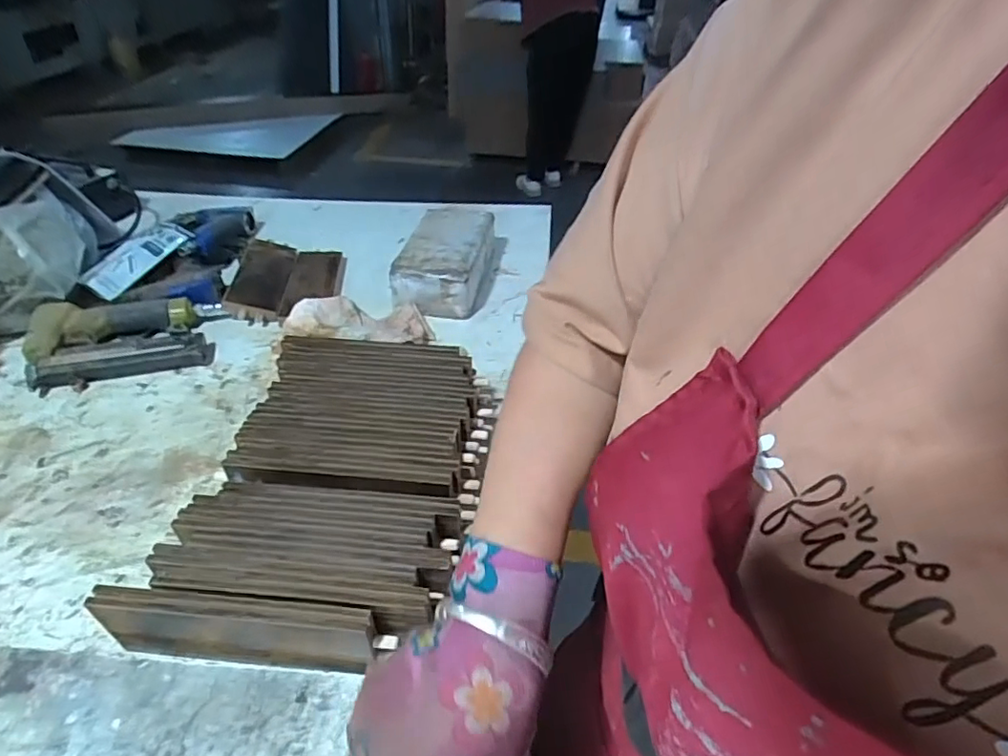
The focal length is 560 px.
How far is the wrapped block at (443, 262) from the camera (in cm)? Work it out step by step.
Edge pixels: (445, 206), (445, 319)
Actual size ≈ 15.5 cm
Size in pixels = 319 - 206 = 113 px
Depth = focal length × actual size / size in pixels = 560 × 15.5 / 113 = 76.8 cm
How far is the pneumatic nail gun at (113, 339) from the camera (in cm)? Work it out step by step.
Edge pixels: (22, 347), (229, 316)
Actual size ≈ 24.5 cm
Size in pixels = √((229 - 22)² + (347 - 316)²) = 209 px
Depth = focal length × actual size / size in pixels = 560 × 24.5 / 209 = 65.6 cm
